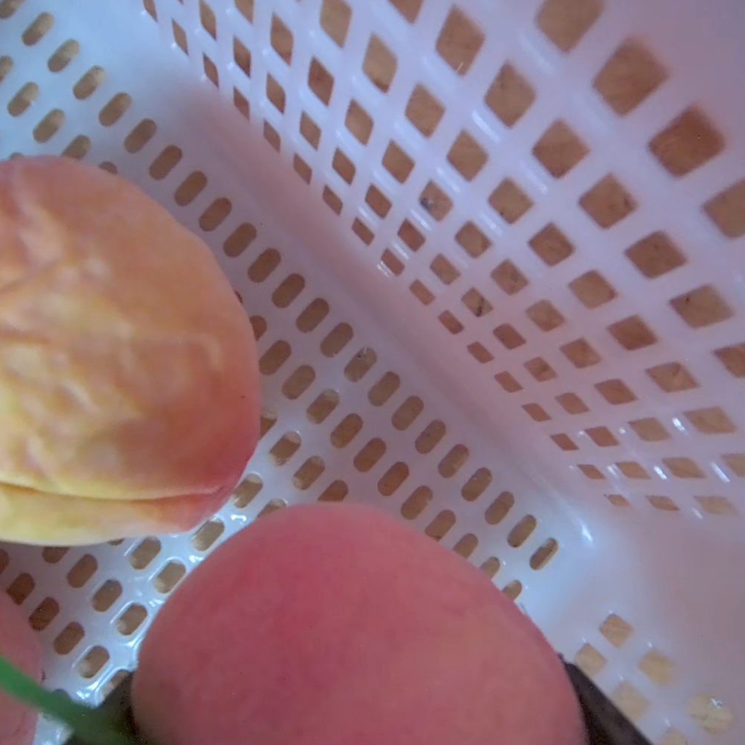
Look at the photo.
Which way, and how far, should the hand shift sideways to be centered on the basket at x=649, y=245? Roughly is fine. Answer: right by 5 centimeters
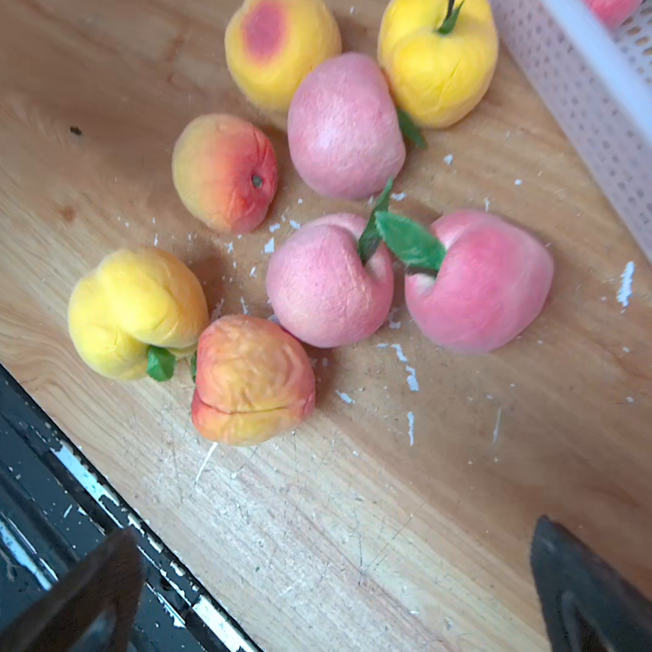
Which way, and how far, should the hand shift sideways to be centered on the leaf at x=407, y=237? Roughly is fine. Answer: right by 4 centimeters
